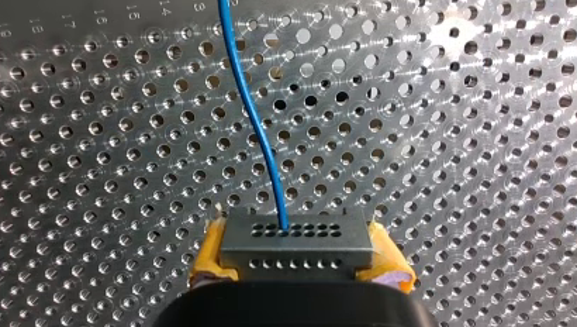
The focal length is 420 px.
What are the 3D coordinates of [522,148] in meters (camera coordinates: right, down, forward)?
(0.154, -0.010, 0.279)

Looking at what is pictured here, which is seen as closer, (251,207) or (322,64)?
(322,64)

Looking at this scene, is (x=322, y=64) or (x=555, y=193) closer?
(x=322, y=64)

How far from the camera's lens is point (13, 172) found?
11.24 inches

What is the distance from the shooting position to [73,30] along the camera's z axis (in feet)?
0.853

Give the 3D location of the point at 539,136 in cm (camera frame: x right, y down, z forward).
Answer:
(16.3, -1.8, 27.6)

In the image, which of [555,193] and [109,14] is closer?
[109,14]

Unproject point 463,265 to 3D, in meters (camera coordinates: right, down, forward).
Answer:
(0.126, 0.073, 0.303)

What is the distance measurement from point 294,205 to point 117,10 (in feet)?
0.537

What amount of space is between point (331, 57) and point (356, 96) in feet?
0.096

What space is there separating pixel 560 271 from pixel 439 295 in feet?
0.287

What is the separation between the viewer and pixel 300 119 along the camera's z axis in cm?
27.8

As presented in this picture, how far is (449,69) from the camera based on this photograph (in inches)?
10.44

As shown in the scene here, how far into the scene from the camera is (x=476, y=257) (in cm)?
30.1

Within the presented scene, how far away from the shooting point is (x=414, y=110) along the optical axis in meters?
0.272

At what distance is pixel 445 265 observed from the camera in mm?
303

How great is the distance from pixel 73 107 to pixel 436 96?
23.1 cm

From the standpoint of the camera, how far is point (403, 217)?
0.293 metres

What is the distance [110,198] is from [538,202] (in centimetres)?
29.2

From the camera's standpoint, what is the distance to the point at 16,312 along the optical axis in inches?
12.43

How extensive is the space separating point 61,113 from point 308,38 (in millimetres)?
164
